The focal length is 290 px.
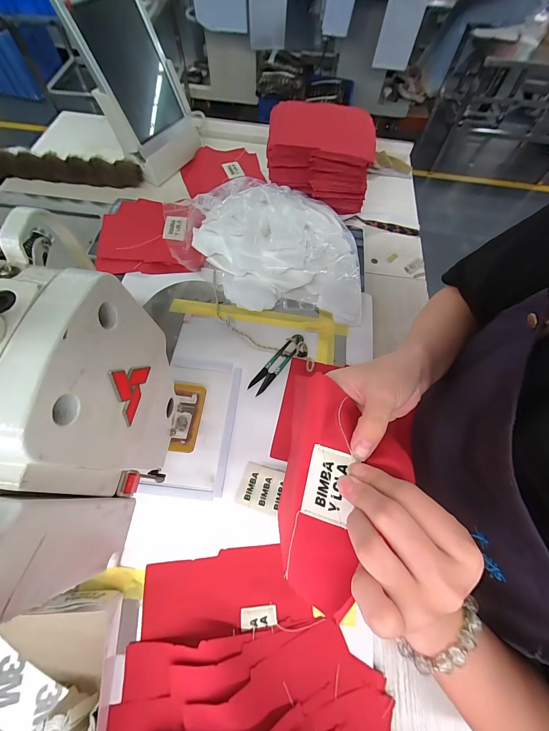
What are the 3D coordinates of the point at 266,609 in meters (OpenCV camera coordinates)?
(-0.008, 0.242, 0.290)

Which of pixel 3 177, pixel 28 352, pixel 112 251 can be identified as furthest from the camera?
pixel 3 177

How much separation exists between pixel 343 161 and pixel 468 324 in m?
0.35

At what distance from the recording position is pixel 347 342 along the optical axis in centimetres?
43.1

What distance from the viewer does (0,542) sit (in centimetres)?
10.5

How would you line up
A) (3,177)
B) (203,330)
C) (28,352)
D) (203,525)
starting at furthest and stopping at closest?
(3,177)
(203,330)
(203,525)
(28,352)

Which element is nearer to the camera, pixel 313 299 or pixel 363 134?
pixel 313 299

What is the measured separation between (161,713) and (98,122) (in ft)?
3.05

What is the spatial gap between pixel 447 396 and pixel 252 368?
0.764ft

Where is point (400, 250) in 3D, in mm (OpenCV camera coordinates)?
(236, -217, 548)

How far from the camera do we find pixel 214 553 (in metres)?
0.31

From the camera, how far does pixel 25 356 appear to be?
11.6 centimetres

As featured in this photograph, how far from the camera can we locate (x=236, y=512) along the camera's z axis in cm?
32.4

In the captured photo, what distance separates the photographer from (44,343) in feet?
0.39

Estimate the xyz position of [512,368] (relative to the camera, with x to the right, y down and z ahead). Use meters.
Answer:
(0.189, 0.002, 0.232)

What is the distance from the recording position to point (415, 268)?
0.53 m

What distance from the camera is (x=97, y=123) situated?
0.61 m

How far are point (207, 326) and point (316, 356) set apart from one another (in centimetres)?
16.3

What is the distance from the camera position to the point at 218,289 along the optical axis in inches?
17.59

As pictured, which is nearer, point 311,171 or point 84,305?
point 84,305

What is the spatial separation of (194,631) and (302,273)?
44.8 cm

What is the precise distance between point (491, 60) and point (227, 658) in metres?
3.00

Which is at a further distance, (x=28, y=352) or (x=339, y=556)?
(x=339, y=556)
